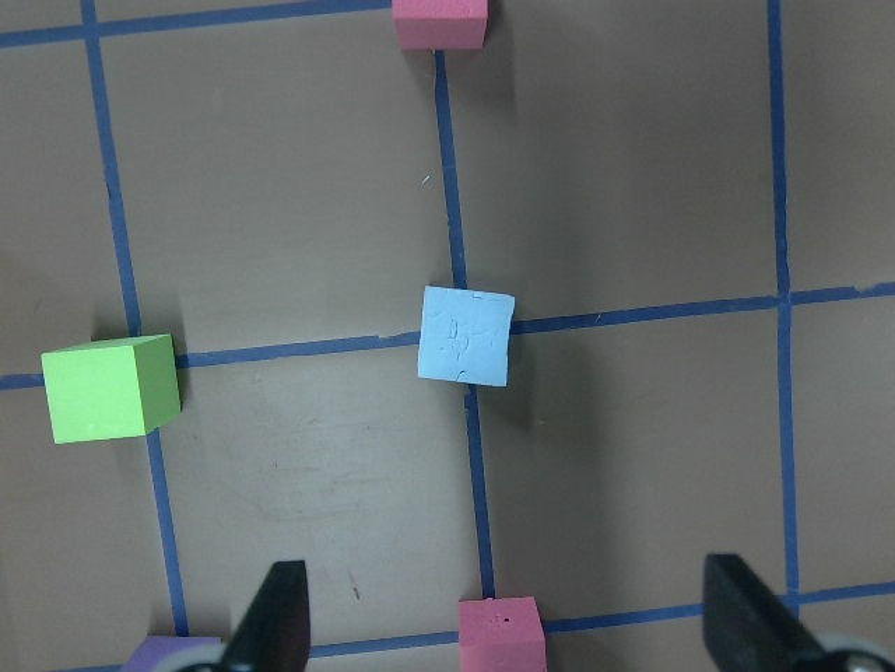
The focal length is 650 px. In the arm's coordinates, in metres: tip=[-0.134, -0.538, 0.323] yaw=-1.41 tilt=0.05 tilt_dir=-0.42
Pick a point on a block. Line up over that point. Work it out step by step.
Block: pixel (109, 388)
Where the gripper would land: (458, 385)
Offset right in the picture ≈ -0.227 m
Offset up in the picture ≈ 0.012 m
Picture right, in the arm's axes = (cos(yaw), sin(yaw)) = (cos(-1.41), sin(-1.41)) = (0.160, -0.987)
Picture up, in the arm's axes = (-sin(yaw), cos(yaw)) = (0.987, 0.160)
Move = offset right × picture right + offset up × picture up = -0.227 × (0.160, -0.987) + 0.012 × (0.987, 0.160) = (-0.024, 0.226) m
New position = tip + move = (-0.134, -0.538) + (-0.024, 0.226) = (-0.158, -0.312) m
Distance to move = √((-0.024)² + 0.226²) = 0.227 m
Lined up before moving (within 0.02 m)? 0.227 ≥ 0.02, so no
